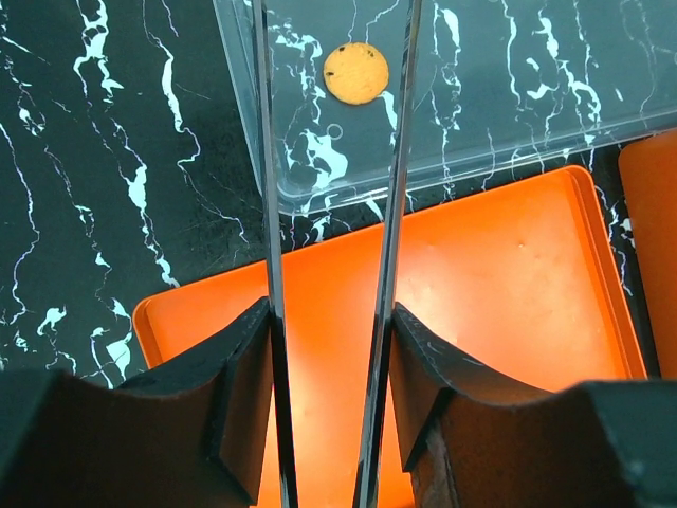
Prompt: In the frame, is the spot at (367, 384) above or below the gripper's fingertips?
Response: below

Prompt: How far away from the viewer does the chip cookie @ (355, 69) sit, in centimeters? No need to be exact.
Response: 27cm

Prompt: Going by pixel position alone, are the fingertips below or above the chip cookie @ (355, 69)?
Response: below

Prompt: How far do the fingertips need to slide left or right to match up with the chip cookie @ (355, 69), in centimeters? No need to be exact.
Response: right by 1cm

